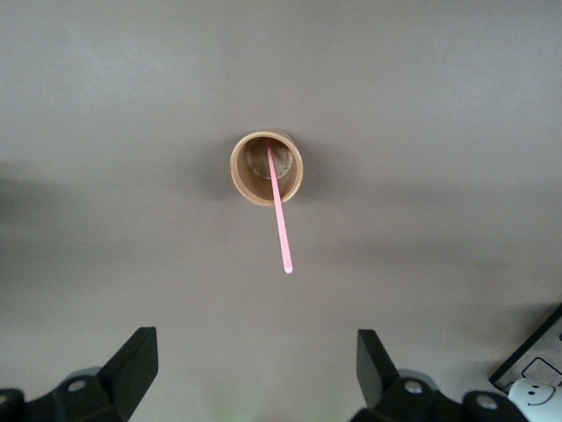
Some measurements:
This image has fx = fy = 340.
Looking at this photo, would you say the spot at pixel (189, 381) is nearer to the camera than the spot at pixel (235, 156)? -> no
Measure the straight-line distance from the spot at pixel (214, 185) to the spot at pixel (104, 321). -> About 30.9 centimetres.
In terms of depth, which comes first from the camera: the spot at pixel (234, 402) or the spot at pixel (214, 185)? -> I'd say the spot at pixel (214, 185).
how far away is the spot at pixel (235, 156) from the spot at pixel (190, 26) -> Looks like 20.8 centimetres.
How far off is the spot at pixel (190, 26) from whoever took this picture? -> 44.3 centimetres, roughly.
